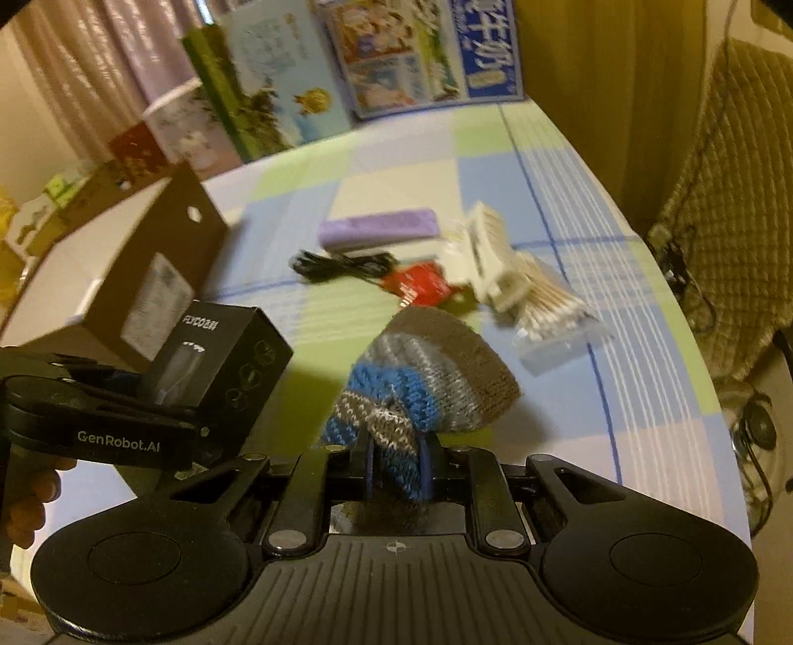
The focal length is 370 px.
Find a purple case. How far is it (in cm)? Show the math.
Position in the image: (365, 231)
Edges: (318, 238), (437, 222)
Apparent span = √((437 - 318)² + (238 - 222)²) = 120 px
True span ≈ 11.2 cm
Depth = focal length × true span / apparent span = 370 × 11.2 / 120 = 34.5 cm
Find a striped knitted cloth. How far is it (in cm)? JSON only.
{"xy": [427, 375], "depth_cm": 12.9}
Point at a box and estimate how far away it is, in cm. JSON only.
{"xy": [224, 356], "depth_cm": 17.8}
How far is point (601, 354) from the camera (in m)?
0.228
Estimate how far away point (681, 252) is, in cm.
51.8
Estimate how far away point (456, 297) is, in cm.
28.4
